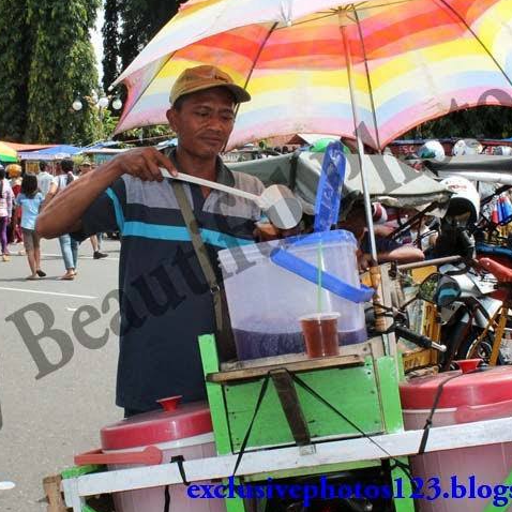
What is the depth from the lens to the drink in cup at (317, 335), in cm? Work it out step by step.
Opposite edges: (319, 313), (319, 357)
Actual span parallel to the image plane ~ 12.4 cm
Span in the image = 357 - 313 = 44 px
Focal length ~ 770 px
Distance = focal length * actual span / span in the image = 770 * 12.4 / 44 = 217.0 cm
